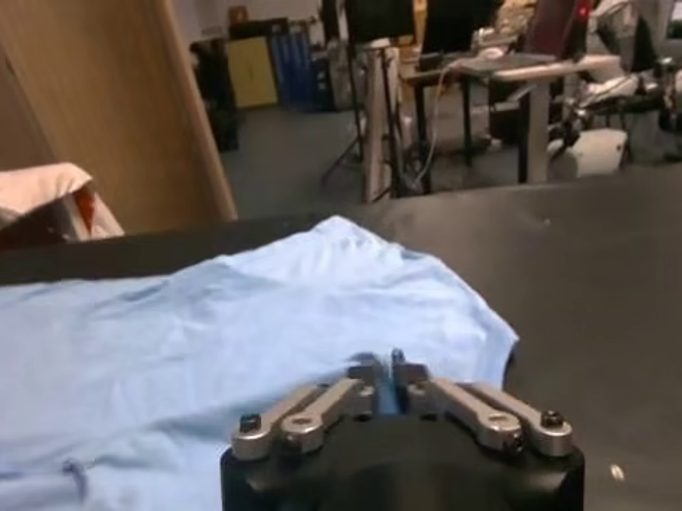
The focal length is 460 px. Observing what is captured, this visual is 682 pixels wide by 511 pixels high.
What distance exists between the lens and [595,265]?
0.355 metres

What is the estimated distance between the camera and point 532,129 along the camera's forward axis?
4.992ft

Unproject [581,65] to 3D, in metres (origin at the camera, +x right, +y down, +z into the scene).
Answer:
(0.691, -0.544, 1.280)

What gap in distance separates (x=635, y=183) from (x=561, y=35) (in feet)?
3.783

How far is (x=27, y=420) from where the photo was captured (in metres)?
0.307

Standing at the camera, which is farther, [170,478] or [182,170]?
[182,170]

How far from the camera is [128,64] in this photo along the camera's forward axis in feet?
5.671

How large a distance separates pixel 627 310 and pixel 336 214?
0.318 metres

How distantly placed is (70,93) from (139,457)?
5.909 feet

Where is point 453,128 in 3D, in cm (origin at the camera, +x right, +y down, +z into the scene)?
(95.5, -107.3, 383.9)

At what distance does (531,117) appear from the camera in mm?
1503

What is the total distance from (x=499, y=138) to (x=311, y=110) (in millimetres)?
3112

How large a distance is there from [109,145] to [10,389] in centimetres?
166.8

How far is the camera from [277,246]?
47.0 centimetres

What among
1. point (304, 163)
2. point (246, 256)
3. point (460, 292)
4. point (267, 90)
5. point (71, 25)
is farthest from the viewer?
point (267, 90)

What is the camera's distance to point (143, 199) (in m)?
1.914

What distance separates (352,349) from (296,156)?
402.2 centimetres

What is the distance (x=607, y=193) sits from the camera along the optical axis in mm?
468

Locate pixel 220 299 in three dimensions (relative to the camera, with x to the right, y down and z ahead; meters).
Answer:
(-0.102, 0.037, 0.395)

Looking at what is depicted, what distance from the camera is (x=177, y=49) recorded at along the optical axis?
1370 millimetres

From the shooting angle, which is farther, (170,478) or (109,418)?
(109,418)

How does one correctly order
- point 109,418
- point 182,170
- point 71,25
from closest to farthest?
point 109,418 → point 71,25 → point 182,170

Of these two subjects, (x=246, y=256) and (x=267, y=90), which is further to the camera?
(x=267, y=90)
